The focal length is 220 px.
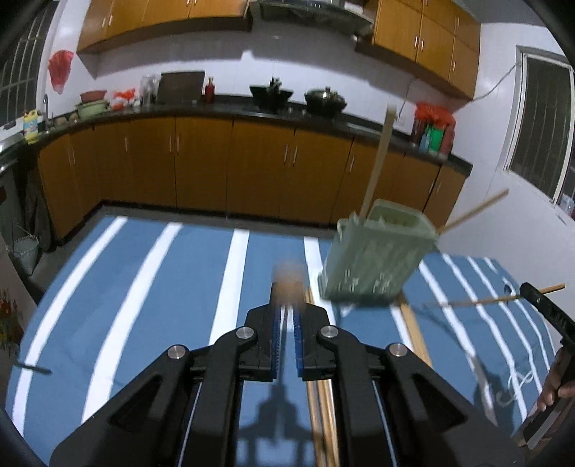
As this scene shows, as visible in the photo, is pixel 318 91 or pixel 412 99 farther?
pixel 412 99

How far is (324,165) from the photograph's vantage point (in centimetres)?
139.2

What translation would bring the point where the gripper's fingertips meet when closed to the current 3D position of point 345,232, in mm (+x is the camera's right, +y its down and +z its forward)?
(70, -35, 128)

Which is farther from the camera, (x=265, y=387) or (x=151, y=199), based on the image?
(x=151, y=199)

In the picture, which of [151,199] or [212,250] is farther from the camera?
[151,199]

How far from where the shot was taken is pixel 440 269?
0.44 m

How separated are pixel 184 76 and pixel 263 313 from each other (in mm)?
2029

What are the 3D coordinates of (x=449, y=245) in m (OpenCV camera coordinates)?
(1.512, 0.119, 1.651)

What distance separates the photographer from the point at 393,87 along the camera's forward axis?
152.5cm

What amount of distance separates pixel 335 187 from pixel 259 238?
119.5 cm

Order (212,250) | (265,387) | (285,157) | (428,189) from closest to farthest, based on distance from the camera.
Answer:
(265,387), (212,250), (285,157), (428,189)

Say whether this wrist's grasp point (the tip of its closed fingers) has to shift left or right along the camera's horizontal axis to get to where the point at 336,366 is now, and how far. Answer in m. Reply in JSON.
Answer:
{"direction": "right", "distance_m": 0.017}

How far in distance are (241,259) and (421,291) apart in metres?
0.34

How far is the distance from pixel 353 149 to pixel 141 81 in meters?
1.83

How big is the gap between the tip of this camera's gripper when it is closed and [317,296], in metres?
0.20

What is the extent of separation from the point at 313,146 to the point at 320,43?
1.03 meters

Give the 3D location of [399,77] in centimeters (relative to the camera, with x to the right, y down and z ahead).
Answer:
(103.0, -143.2, 146.2)

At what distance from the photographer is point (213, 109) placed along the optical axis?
3.858 feet

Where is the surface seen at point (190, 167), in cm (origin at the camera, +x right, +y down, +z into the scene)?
(-63.9, -43.2, 133.0)

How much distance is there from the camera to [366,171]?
4.673 ft

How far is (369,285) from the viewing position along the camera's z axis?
29.8 centimetres

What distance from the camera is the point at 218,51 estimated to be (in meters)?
1.30

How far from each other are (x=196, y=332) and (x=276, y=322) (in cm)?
19.8

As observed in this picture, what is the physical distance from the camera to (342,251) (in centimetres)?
26.5

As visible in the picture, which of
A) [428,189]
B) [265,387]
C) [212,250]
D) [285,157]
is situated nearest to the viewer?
[265,387]

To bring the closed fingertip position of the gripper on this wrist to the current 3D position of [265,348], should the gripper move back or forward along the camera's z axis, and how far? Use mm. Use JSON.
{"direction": "back", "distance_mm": 59}

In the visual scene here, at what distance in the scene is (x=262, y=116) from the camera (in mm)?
1189
